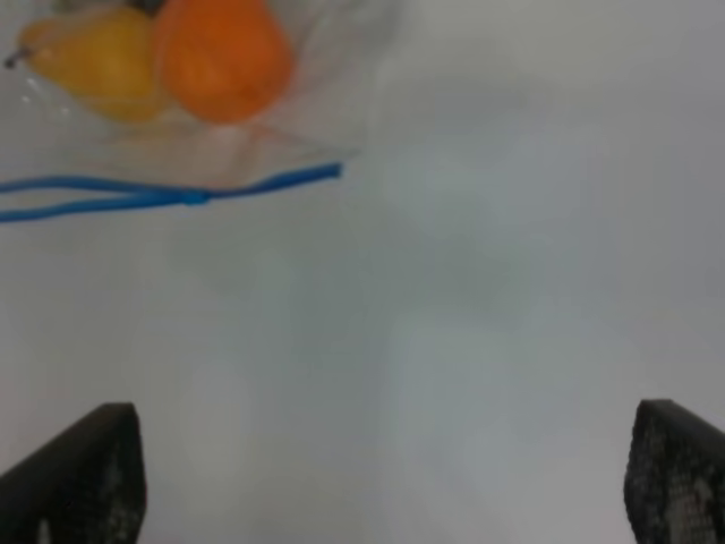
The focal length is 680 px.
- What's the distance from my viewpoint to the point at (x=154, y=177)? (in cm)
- 40.6 cm
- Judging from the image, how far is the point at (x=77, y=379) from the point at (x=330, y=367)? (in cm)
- 17.3 cm
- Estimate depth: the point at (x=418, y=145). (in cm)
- 32.4 cm
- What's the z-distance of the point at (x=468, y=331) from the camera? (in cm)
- 30.6 cm
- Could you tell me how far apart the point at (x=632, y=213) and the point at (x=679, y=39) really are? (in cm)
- 7.4 cm
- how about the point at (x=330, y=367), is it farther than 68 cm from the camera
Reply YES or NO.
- NO
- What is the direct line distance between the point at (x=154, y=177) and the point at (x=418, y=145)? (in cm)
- 17.0 cm
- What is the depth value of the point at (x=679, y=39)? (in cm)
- 28.4 cm
